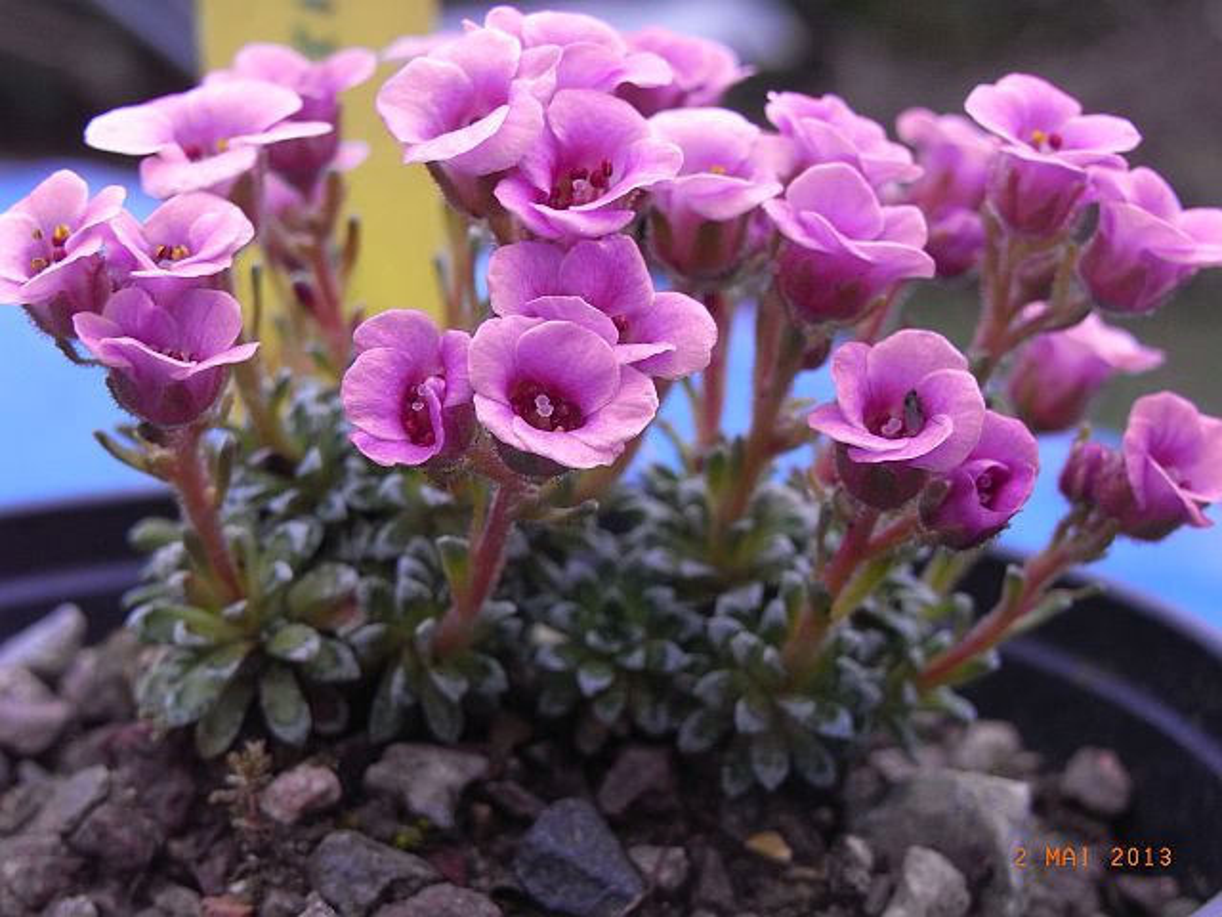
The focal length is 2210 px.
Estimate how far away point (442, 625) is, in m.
0.18
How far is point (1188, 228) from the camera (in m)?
0.17
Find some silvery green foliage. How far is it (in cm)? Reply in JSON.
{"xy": [543, 623], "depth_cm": 18.7}
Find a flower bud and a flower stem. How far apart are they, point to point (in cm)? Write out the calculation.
Flower bud: pixel (984, 486), depth ≈ 15.7 cm
Flower stem: pixel (762, 405), depth ≈ 18.1 cm
Offset in the image plane ≈ 1.5 cm
Depth offset = 18.1 − 15.7 = 2.4 cm
Straight-line distance = √(offset in the image plane² + depth offset²) = √(1.5² + 2.4²) = 2.8 cm
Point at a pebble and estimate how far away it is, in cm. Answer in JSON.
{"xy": [426, 778], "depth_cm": 17.7}
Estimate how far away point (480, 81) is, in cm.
15.7
